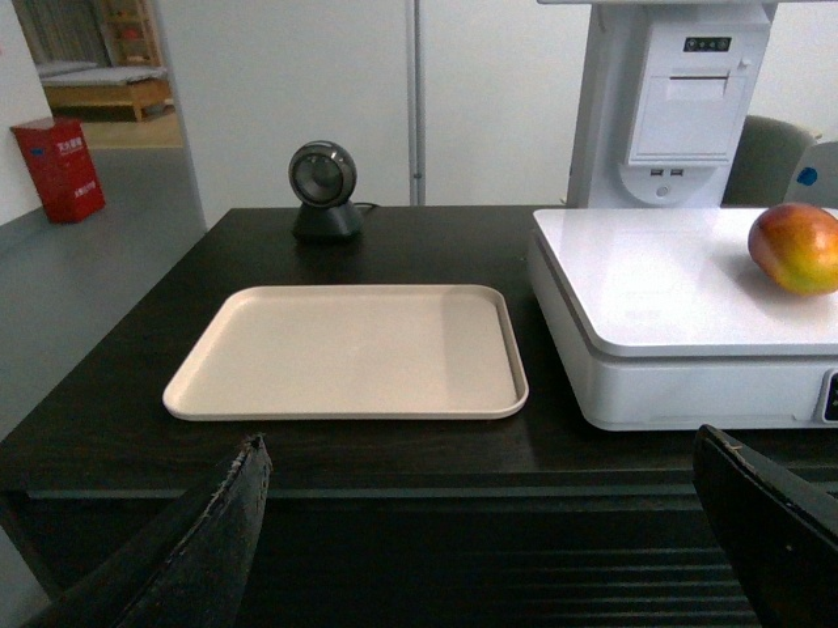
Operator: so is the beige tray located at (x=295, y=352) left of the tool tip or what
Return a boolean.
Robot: True
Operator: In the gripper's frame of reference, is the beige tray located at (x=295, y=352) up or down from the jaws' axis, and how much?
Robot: Down 21.0 centimeters
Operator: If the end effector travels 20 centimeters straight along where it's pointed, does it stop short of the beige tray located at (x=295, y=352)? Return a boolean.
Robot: True
